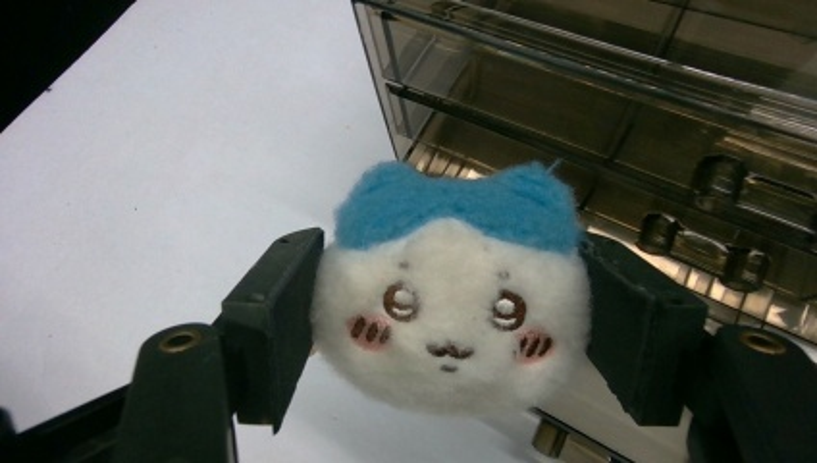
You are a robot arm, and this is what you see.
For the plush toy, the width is 5 centimeters.
